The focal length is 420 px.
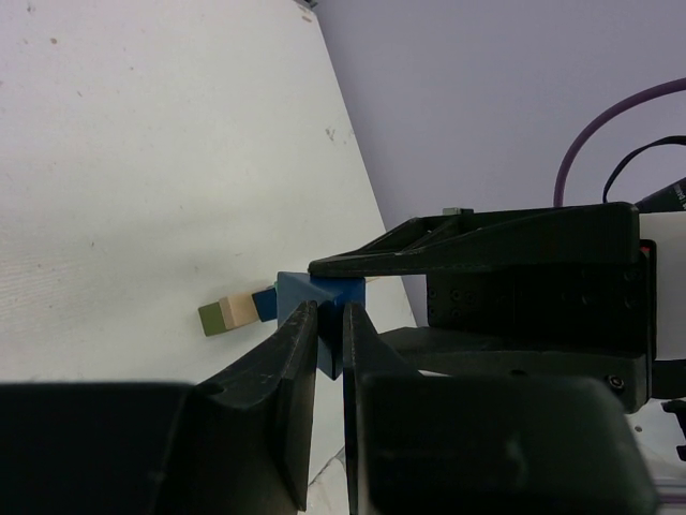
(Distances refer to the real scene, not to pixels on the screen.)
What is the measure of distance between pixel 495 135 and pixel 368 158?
0.243 meters

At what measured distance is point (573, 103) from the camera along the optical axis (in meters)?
0.665

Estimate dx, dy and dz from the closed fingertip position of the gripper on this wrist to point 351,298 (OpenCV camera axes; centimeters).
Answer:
(0.9, -0.9, 2.1)

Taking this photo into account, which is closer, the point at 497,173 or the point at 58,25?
the point at 58,25

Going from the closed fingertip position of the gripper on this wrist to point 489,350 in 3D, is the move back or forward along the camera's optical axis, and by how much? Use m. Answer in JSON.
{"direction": "forward", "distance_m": 0.038}

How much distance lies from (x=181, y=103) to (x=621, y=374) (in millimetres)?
480

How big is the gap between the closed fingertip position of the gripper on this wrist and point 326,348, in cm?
1.1

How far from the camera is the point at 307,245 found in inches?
23.70

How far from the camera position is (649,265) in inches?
6.71

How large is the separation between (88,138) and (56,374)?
202 millimetres

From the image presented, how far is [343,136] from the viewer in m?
0.791

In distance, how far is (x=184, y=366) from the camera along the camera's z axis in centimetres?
38.5

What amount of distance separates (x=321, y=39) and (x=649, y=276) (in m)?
0.811

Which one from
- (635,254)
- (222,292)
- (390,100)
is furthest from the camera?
(390,100)

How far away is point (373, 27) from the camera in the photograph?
0.790 meters

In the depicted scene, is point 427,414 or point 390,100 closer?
point 427,414

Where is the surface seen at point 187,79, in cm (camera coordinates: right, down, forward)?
(-19.1, -21.2, 48.7)

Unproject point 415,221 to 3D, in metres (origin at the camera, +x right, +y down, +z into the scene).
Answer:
(0.037, -0.022, 0.238)

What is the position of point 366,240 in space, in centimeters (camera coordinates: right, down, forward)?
(2.9, -3.6, 75.4)

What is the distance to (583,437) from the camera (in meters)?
0.031

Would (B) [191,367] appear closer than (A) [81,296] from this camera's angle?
No

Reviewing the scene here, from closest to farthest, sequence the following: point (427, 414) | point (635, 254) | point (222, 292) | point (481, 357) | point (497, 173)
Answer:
point (427, 414), point (635, 254), point (481, 357), point (222, 292), point (497, 173)

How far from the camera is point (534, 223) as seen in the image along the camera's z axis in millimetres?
176

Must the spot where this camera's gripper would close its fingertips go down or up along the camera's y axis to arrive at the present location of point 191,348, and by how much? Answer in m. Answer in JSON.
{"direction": "down", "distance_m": 0.059}

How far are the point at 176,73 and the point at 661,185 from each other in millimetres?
703

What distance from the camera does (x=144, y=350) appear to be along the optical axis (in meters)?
0.357

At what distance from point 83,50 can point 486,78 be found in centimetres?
59.9
